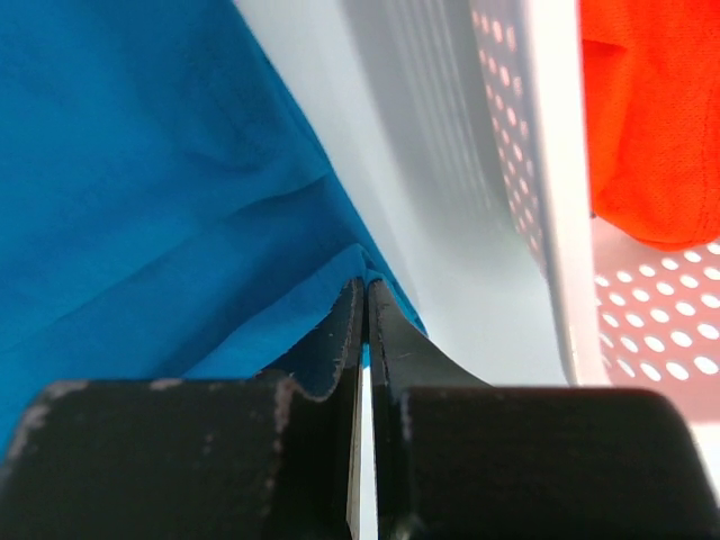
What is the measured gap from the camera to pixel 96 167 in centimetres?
13.7

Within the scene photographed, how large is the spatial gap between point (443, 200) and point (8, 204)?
148mm

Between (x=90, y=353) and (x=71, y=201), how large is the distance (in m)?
0.058

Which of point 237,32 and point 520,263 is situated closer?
point 237,32

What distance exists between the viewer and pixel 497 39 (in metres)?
0.117

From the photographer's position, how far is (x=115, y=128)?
0.136 meters

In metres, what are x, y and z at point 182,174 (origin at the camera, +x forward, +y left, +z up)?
(0.144, 0.060, 0.032)

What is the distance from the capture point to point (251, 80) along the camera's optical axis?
5.43 inches

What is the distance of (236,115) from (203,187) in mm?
26

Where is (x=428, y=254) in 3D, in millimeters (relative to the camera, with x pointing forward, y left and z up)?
(182, -26, 8)

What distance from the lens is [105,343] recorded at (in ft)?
0.528

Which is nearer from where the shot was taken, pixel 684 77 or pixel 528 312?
pixel 684 77

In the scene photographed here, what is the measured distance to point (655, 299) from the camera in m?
0.170

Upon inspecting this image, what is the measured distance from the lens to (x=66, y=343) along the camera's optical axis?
0.526 feet

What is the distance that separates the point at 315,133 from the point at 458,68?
0.176ft

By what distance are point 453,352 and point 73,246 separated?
0.529 feet

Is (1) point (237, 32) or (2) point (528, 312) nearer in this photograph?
(1) point (237, 32)

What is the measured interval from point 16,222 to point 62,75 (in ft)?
0.162

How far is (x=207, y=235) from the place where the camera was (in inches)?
6.13

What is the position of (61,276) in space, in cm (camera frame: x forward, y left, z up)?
(14.9, 10.4, -0.1)

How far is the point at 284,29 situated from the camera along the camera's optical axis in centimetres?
13.6
